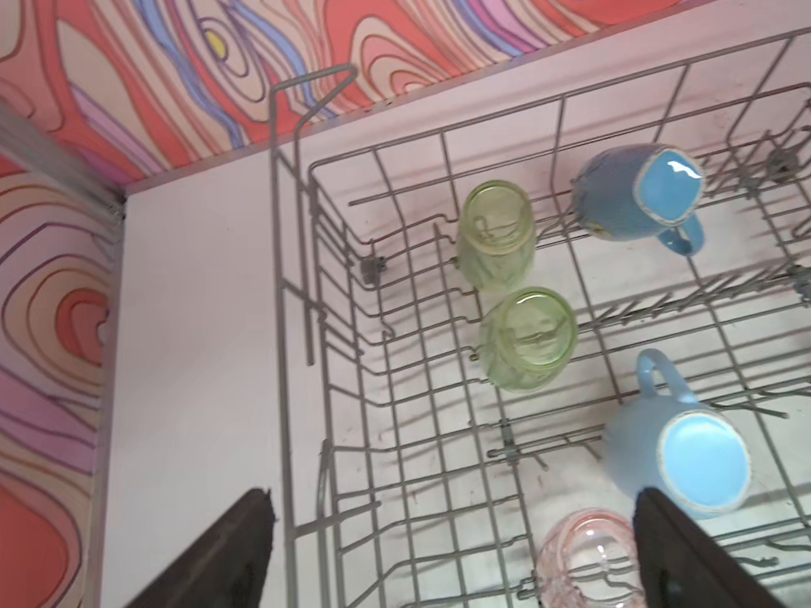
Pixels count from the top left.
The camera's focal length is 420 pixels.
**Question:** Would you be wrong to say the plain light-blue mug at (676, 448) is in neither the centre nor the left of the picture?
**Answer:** no

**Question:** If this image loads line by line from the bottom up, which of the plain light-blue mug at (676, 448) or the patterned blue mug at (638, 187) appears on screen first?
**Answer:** the plain light-blue mug

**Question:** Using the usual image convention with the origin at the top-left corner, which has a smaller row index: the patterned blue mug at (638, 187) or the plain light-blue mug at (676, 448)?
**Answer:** the patterned blue mug

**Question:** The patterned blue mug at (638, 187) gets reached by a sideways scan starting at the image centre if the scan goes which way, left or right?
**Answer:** right

